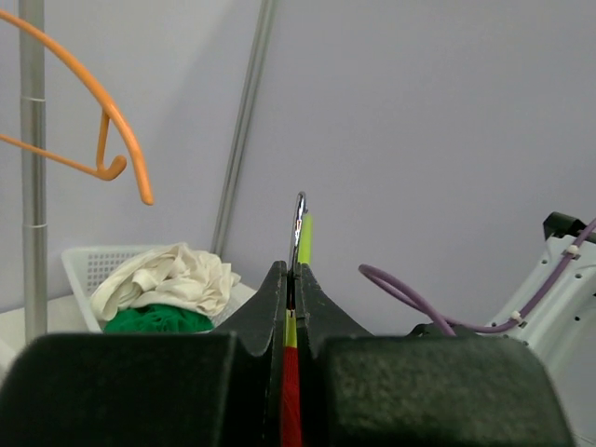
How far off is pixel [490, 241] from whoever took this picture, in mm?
~746mm
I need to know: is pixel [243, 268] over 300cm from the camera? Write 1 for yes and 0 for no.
0
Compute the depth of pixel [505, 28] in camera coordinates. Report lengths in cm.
~69cm
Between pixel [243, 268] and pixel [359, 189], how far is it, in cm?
~43cm
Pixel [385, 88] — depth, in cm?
~81cm
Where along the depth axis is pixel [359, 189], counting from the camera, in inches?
~34in
